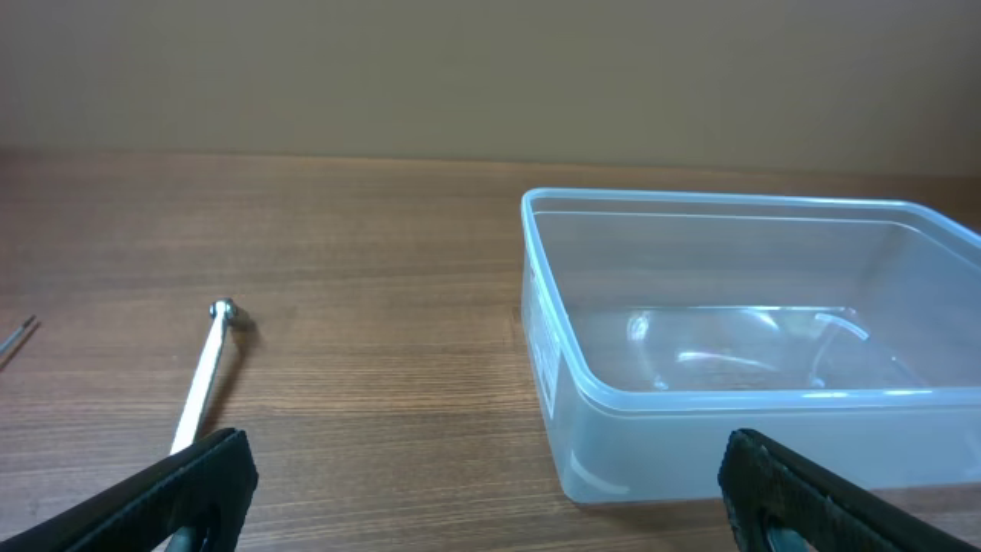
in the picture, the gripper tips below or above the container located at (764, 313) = below
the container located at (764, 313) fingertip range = 379 millimeters
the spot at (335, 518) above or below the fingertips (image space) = below
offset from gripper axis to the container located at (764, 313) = right by 221 millimeters, down by 131 millimeters
